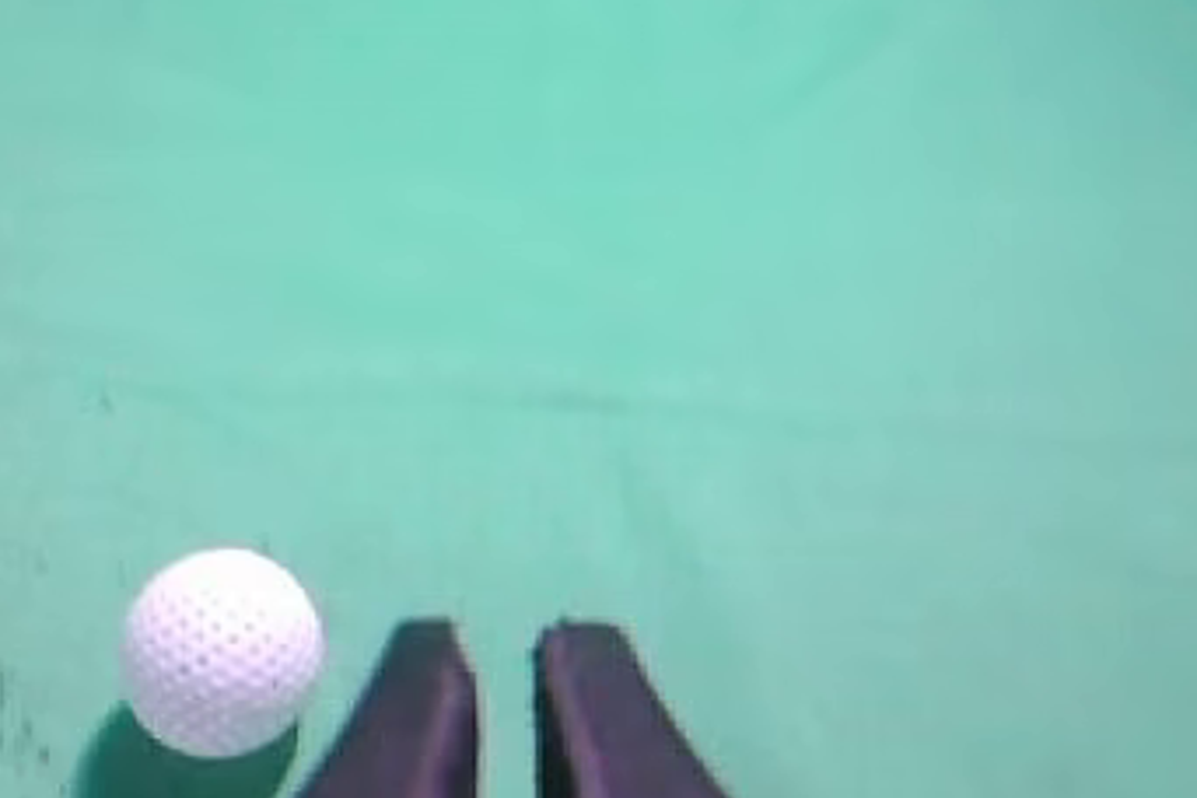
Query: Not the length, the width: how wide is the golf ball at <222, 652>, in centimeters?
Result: ~3.8 cm.
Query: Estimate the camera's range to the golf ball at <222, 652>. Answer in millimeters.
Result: ~326 mm.
